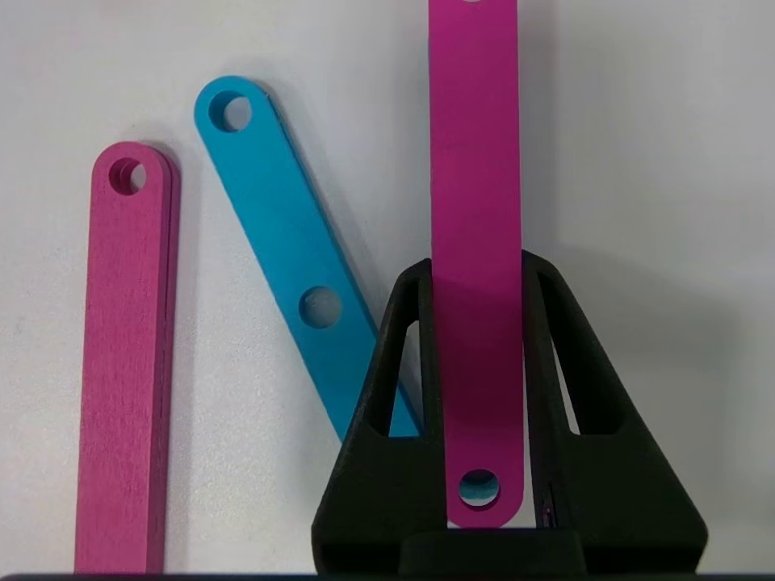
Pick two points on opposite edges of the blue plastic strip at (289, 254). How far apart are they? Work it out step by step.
Physical size ≈ 1.8 cm
Endpoints: (261, 267), (332, 235)
Size in the image = √((332 - 261)² + (267 - 235)²) = 78 px
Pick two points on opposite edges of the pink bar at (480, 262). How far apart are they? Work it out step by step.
Physical size ≈ 1.9 cm
Endpoints: (433, 264), (521, 262)
Size in the image = √((521 - 433)² + (264 - 262)²) = 88 px
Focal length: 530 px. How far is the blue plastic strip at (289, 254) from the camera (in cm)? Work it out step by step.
Distance from the camera = focal length × physical size / size in the image = 530 × 1.8 / 78 = 12.2 cm
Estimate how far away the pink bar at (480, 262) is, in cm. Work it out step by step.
Distance from the camera = focal length × physical size / size in the image = 530 × 1.9 / 88 = 11.4 cm
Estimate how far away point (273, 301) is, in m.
0.13
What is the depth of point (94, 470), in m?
0.12
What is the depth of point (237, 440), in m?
0.13
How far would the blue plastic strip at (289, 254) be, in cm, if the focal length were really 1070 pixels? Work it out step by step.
Distance from the camera = focal length × physical size / size in the image = 1070 × 1.8 / 78 = 24.7 cm
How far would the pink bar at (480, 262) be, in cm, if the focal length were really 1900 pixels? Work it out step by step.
Distance from the camera = focal length × physical size / size in the image = 1900 × 1.9 / 88 = 41.0 cm
